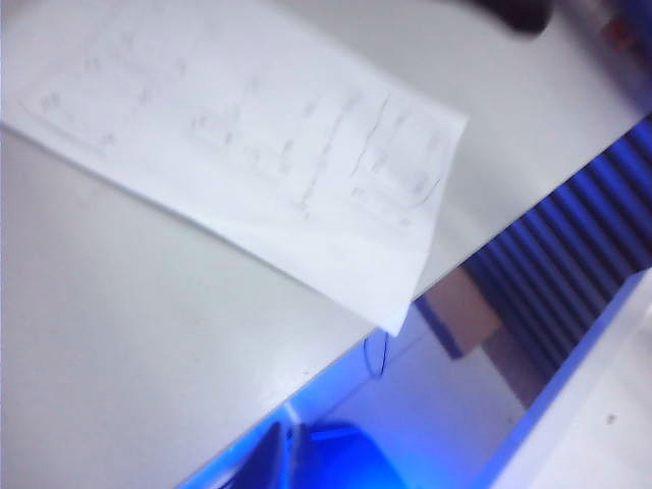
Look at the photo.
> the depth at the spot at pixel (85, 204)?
25.2 centimetres.
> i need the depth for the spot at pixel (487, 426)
104.2 centimetres.
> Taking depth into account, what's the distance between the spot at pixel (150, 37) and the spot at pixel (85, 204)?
13.8 centimetres.
